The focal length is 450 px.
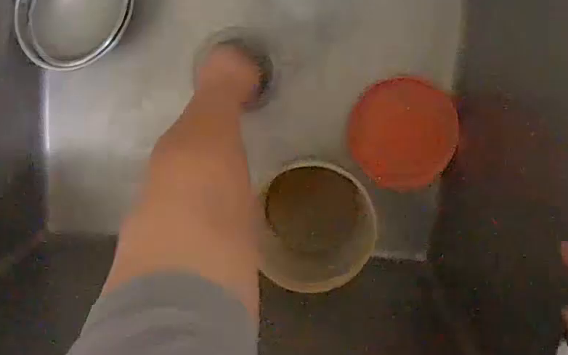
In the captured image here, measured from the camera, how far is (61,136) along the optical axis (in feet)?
1.941

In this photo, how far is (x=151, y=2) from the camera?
0.557 m

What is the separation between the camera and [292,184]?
52.2cm

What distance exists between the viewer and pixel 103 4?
501mm

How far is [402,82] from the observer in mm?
536

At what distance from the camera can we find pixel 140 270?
24.7 cm

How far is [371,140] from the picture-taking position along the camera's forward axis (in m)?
0.553

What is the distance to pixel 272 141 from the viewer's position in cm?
58.1
